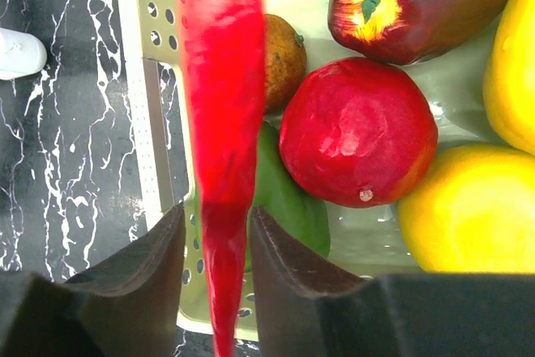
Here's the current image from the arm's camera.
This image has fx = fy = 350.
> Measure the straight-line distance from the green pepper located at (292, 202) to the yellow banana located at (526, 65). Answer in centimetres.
About 10.4cm
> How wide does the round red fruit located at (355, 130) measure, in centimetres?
About 7.0cm
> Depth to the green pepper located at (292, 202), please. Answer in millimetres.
About 176mm
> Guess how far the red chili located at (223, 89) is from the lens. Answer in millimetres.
About 127mm
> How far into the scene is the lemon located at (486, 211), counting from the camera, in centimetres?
About 14.9cm
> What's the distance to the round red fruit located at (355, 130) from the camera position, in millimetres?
About 147mm
